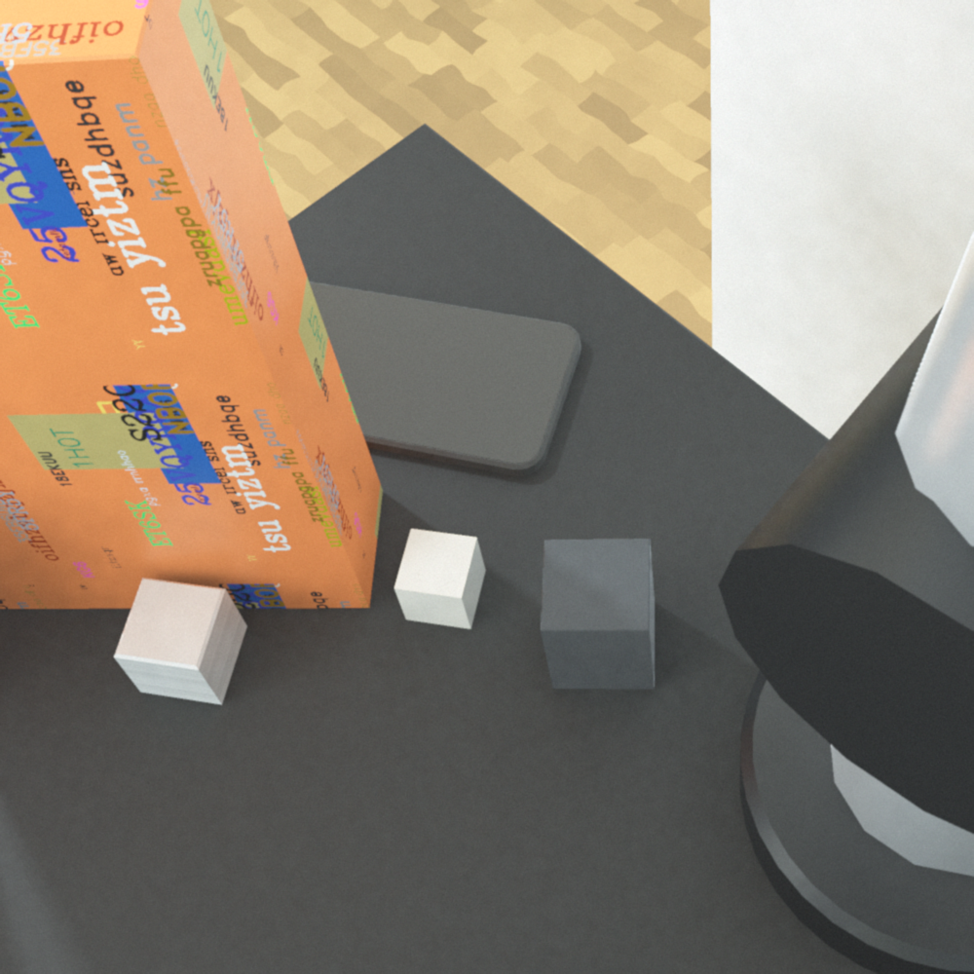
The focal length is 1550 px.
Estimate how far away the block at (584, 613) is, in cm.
54.0
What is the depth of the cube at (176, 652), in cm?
62.5
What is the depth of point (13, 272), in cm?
43.8
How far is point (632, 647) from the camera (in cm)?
54.4
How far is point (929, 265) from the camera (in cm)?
85.3
